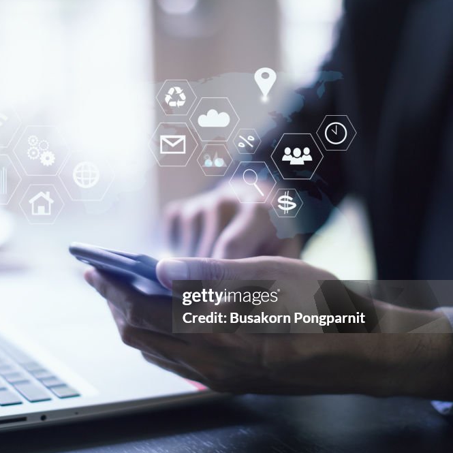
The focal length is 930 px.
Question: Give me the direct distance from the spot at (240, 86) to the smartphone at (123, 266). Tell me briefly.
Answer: 6.4 inches or so.

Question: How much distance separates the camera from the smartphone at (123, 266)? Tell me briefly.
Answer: I'd say 22.9 inches.

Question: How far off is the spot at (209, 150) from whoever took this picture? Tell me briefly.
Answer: The camera is 25.3 inches from the spot at (209, 150).

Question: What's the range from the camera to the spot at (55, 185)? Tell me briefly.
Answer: Looks like 26.0 inches.

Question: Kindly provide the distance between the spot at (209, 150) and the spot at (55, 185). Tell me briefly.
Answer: 4.4 inches

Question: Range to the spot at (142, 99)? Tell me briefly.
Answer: Depth: 26.7 inches.

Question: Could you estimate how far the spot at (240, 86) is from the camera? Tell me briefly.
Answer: The depth is 25.5 inches.

